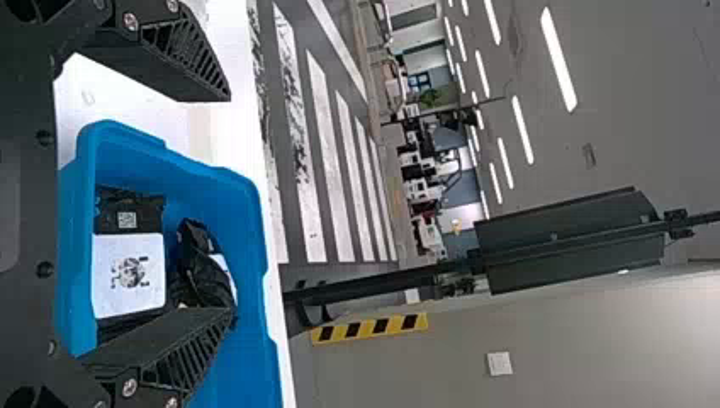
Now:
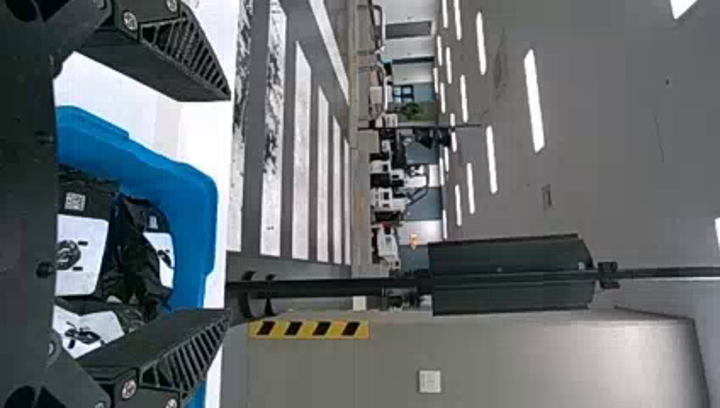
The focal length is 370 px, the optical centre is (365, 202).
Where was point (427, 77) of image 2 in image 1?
[440, 60]
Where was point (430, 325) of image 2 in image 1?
[490, 306]
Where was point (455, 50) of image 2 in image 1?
[465, 26]
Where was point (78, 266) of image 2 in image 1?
[145, 281]
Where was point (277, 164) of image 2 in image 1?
[309, 172]
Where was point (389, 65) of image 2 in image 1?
[401, 56]
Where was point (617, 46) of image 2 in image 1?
out of view
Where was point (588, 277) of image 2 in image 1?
[655, 230]
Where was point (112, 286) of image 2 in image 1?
[180, 295]
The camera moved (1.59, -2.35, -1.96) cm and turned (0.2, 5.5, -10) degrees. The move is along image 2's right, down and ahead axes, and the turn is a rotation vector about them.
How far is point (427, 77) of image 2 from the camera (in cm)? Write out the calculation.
Match in image 1: (440, 60)
Lens distortion: small
Corrected for the turn = (440, 60) rotated by (-0.2, -5.5, 10) degrees = (427, 76)
Parallax in y = 76 − 77 = -1 px, too small to triangulate
Depth ≈ 817.0 cm
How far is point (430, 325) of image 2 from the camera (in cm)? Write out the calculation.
Match in image 1: (490, 306)
Lens distortion: small
Corrected for the turn = (490, 306) rotated by (-0.2, -5.5, 10) degrees = (432, 321)
Parallax in y = 321 − 325 = -4 px, too small to triangulate
Depth ≈ 229.8 cm
